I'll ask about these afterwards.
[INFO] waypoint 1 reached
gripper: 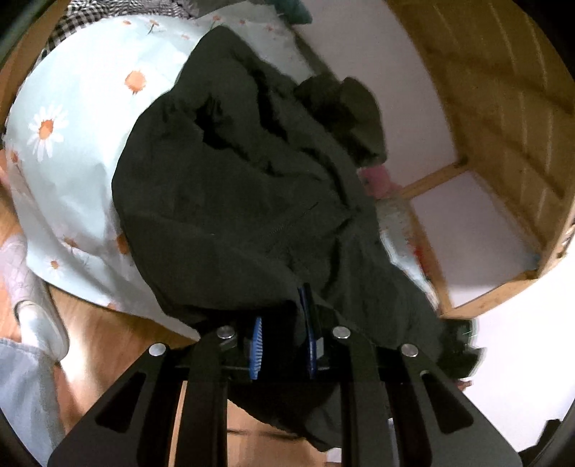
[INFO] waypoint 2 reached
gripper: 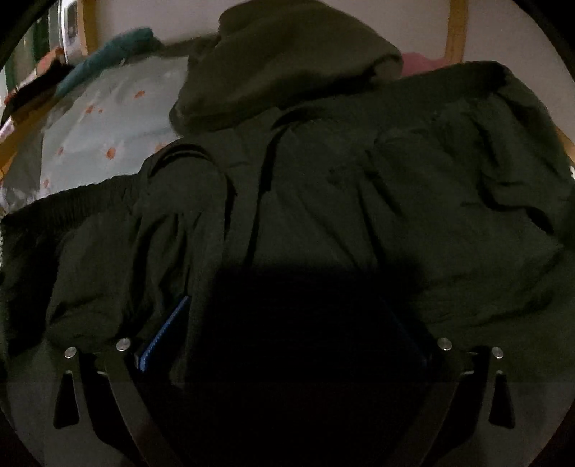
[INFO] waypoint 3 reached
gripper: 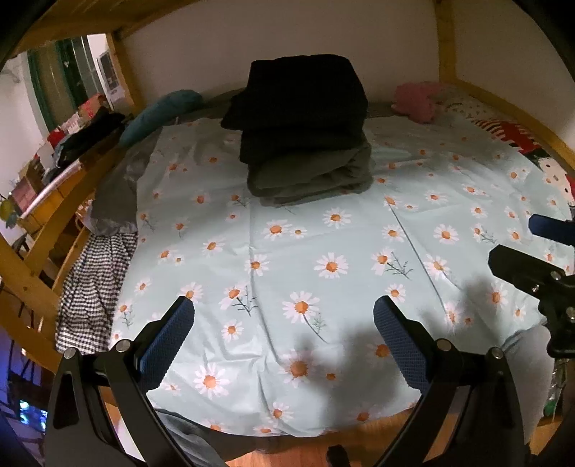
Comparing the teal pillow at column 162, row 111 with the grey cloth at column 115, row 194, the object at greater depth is the teal pillow.
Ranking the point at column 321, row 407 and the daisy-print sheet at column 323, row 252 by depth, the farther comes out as the daisy-print sheet at column 323, row 252.
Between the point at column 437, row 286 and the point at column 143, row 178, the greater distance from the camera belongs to the point at column 143, row 178.
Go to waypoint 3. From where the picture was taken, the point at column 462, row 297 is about 28.6 cm away.
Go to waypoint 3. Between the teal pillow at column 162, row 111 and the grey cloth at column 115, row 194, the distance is 45.3 cm.
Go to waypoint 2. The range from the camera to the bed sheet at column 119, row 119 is 27.9 cm.
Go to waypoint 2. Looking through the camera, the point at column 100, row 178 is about 26.2 cm away.
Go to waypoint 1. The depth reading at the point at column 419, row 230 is 145.5 cm.
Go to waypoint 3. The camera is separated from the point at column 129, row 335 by 33.4 cm.
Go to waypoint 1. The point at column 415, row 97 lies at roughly 108.4 cm from the camera.
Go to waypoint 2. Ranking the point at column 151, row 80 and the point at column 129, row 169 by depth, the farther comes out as the point at column 151, row 80.
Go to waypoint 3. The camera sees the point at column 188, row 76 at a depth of 87.0 cm.
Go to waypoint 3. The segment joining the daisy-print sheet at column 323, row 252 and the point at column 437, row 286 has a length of 22.3 cm.
